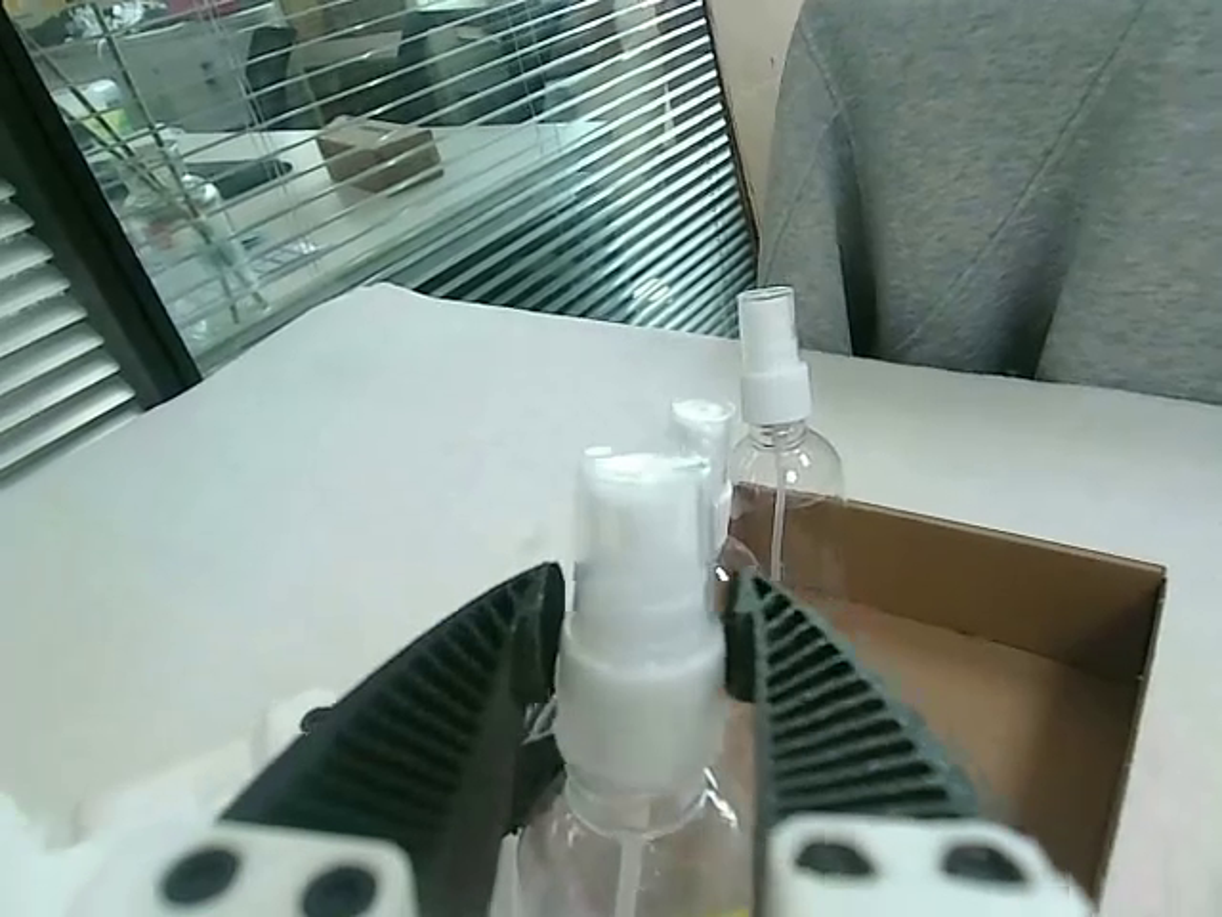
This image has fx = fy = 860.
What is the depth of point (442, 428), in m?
0.541
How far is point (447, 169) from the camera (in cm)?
90.7
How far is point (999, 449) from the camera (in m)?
0.412
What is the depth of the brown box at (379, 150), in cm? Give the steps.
True size ~ 6.4 cm
Edge pixels: (376, 192), (382, 123)
Size in the image = sqrt((382 - 376)**2 + (192 - 123)**2) = 69 px
Distance = focal length * true size / size in the image = 860 * 6.4 / 69 = 79.8 cm
